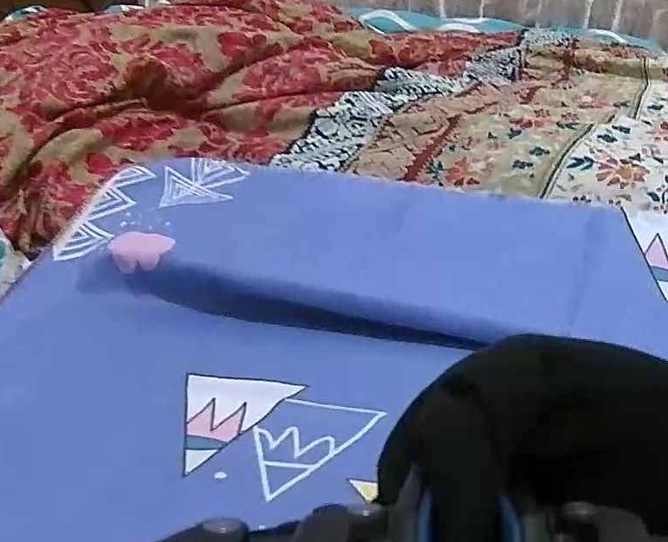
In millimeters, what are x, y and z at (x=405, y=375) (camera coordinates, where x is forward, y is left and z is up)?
(413, -46, -68)

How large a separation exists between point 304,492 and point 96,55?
64.9 cm

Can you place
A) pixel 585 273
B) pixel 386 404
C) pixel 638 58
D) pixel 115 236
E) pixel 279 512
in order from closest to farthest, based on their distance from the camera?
1. pixel 279 512
2. pixel 386 404
3. pixel 585 273
4. pixel 115 236
5. pixel 638 58

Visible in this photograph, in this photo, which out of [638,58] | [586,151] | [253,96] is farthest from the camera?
[638,58]

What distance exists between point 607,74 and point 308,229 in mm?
545

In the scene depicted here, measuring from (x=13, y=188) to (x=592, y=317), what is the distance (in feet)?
1.989

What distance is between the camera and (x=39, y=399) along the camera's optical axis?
0.412 meters

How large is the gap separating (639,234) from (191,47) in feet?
1.943

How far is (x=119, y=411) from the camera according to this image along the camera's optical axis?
39.7cm

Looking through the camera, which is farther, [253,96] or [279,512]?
[253,96]

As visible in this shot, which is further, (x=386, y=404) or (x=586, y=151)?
(x=586, y=151)

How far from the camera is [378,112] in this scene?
65.7 cm

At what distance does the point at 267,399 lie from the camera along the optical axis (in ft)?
1.324

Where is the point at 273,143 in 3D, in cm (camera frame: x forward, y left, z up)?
(69.2, 6.9, 13.9)

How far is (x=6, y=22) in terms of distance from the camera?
0.885 meters

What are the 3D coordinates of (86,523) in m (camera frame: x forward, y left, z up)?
(0.303, 0.136, -0.126)

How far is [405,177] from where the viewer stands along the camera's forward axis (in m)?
0.583

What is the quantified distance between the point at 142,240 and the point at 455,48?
651 millimetres

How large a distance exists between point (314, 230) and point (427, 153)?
13.8 cm

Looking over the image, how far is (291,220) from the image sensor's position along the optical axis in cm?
56.1

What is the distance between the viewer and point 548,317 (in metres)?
0.431

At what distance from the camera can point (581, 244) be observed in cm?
47.5

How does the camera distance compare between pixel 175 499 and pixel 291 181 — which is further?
pixel 291 181
